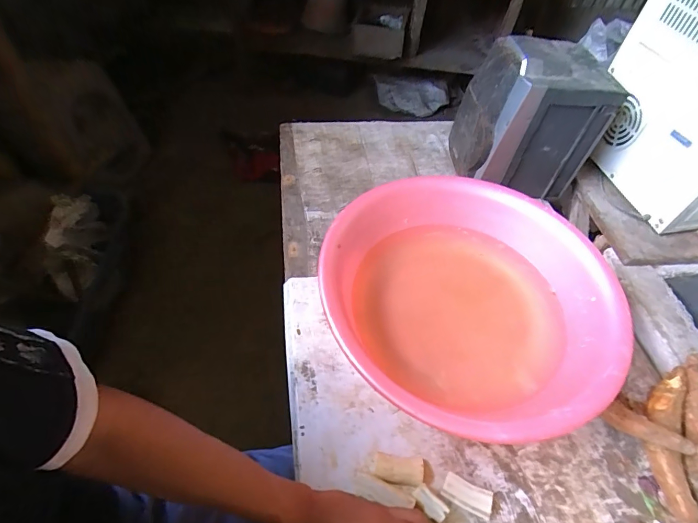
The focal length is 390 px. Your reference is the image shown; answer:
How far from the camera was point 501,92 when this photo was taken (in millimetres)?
695

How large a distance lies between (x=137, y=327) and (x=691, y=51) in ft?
4.785

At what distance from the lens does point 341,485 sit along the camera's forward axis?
0.471m

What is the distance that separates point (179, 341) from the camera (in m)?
1.217

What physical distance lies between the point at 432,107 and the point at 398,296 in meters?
1.780

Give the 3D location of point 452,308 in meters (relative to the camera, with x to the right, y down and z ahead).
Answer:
(0.166, 0.076, 0.628)

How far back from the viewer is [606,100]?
66.0 cm

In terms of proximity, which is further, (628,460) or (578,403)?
(628,460)

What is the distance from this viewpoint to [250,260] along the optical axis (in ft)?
4.323

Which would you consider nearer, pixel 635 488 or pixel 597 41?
pixel 635 488

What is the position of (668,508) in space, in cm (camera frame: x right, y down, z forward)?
(39.2, 30.3, 48.1)

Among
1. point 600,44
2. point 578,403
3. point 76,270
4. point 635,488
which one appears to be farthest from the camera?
point 76,270

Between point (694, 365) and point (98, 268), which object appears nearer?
point (694, 365)

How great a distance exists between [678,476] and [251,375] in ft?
3.409

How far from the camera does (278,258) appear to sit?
1314mm

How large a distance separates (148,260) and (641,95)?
1.330 metres

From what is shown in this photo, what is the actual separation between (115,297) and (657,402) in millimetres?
1289

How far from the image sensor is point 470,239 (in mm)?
687

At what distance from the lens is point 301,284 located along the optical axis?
0.647 meters

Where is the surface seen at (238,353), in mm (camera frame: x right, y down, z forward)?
(-350, 294, 1248)

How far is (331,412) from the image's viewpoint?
0.525 meters

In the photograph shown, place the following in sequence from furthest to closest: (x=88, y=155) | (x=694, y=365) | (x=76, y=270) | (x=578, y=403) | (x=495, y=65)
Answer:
1. (x=88, y=155)
2. (x=76, y=270)
3. (x=495, y=65)
4. (x=694, y=365)
5. (x=578, y=403)

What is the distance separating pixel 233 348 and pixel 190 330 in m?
0.142
